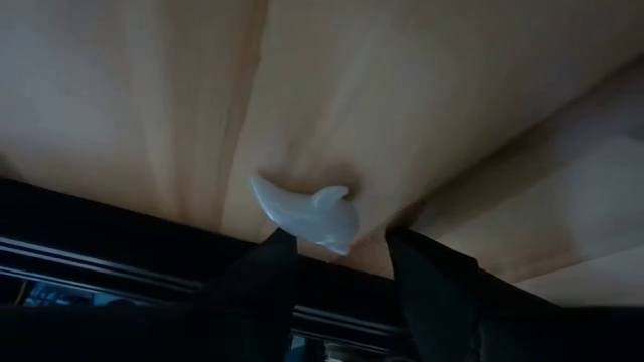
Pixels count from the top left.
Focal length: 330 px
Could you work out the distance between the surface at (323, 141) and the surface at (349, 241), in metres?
~0.042 metres
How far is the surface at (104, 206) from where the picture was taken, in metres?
~0.115 metres
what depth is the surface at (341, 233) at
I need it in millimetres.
~98 millimetres
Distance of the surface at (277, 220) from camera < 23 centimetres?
Yes
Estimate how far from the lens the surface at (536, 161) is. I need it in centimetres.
~6.6 centimetres
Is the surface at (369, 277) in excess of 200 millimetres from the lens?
No
